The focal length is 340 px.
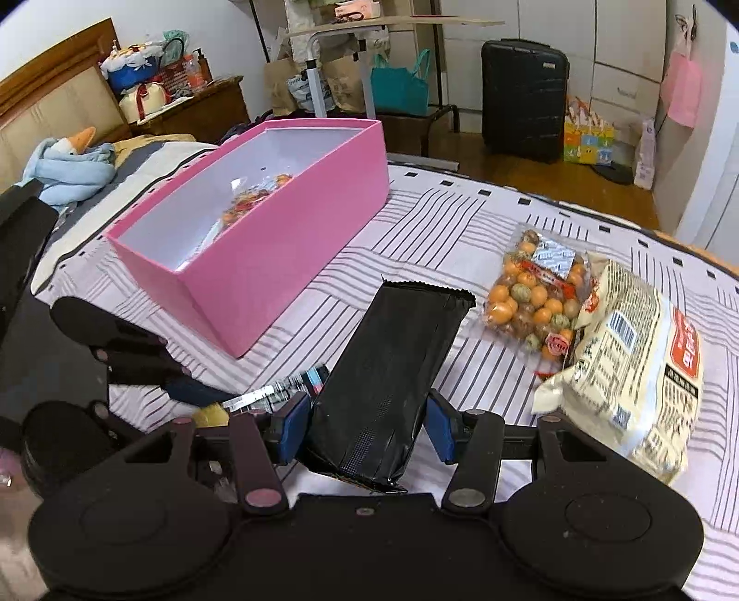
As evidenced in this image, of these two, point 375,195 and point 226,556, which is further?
point 375,195

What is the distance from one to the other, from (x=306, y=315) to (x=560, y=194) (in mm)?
1250

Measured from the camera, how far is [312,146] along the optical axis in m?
0.435

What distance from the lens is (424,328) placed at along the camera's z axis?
15.9 centimetres

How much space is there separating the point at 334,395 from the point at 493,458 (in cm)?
8.4

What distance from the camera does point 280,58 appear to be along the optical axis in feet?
4.644

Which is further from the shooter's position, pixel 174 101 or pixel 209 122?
pixel 209 122

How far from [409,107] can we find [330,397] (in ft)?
4.975

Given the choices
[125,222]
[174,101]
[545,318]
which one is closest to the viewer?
[545,318]

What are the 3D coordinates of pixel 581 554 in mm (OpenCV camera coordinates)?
(35, 37, 39)

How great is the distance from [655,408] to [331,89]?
5.564 ft

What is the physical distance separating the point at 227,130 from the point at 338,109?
2.007ft

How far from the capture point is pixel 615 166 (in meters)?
1.197

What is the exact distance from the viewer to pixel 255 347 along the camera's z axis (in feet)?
1.016

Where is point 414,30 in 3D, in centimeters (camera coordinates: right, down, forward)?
(23.3, -142.8, 121.5)

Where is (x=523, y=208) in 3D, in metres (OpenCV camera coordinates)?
(0.200, -0.147, 0.388)

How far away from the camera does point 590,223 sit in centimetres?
35.1

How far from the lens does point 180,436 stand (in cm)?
7.5

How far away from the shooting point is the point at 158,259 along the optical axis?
380 millimetres

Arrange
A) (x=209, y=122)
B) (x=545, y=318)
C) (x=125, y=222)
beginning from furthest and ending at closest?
(x=209, y=122) → (x=125, y=222) → (x=545, y=318)

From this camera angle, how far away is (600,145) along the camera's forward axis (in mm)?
1160

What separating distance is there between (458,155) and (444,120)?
0.301 meters

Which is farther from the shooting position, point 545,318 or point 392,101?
point 392,101
